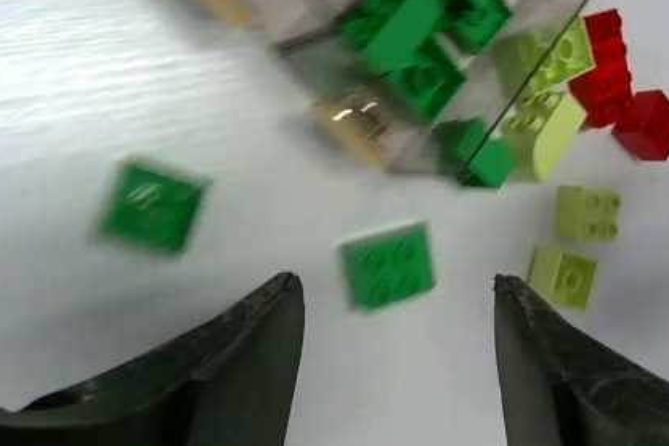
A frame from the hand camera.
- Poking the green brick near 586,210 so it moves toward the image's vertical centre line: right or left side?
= right
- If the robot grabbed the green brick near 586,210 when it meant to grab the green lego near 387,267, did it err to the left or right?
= right
